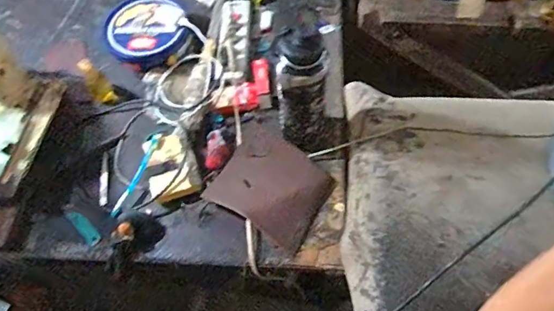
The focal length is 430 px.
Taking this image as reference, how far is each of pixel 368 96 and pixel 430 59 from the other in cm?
41.6

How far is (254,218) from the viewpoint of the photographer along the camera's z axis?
0.80 metres

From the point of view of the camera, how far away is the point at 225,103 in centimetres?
91.2

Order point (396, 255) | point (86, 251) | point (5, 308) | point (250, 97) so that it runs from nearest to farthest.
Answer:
point (396, 255)
point (86, 251)
point (250, 97)
point (5, 308)

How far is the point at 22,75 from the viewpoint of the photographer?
93.7cm

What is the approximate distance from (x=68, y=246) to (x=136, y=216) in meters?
0.14

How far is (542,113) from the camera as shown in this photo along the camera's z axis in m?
0.85

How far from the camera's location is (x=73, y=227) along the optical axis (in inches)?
32.36

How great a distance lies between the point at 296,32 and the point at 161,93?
0.41m

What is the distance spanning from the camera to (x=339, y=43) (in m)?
1.00

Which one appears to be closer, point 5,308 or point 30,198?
point 30,198

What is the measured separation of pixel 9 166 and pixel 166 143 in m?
0.31

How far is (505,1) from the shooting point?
3.266 ft

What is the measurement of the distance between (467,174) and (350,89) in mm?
293

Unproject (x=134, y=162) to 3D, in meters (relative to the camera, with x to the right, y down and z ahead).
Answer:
(-0.296, 0.015, 0.893)

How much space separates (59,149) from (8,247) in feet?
0.71

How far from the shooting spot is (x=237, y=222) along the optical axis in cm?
79.7

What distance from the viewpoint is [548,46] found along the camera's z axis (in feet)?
3.76

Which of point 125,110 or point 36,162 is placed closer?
point 36,162

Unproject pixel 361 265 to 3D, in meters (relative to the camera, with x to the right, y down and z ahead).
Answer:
(0.138, 0.182, 0.712)

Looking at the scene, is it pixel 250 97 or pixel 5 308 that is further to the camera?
pixel 5 308

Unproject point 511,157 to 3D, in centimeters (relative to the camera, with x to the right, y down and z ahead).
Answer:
(43.7, 0.4, 81.4)

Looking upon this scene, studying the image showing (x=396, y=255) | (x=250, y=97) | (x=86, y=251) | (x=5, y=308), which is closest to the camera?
(x=396, y=255)
